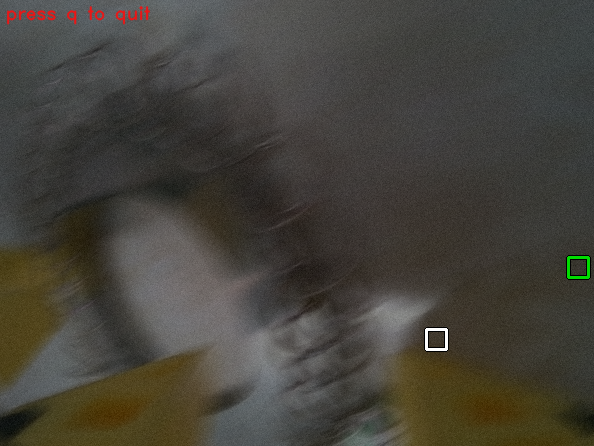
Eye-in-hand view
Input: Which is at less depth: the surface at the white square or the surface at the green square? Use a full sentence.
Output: Of the surface at the white square and the surface at the green square, the one in front from the camera's view is the surface at the green square.
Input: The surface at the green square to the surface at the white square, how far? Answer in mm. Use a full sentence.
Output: The Euclidean distance from the surface at the green square to the surface at the white square measures 34mm.
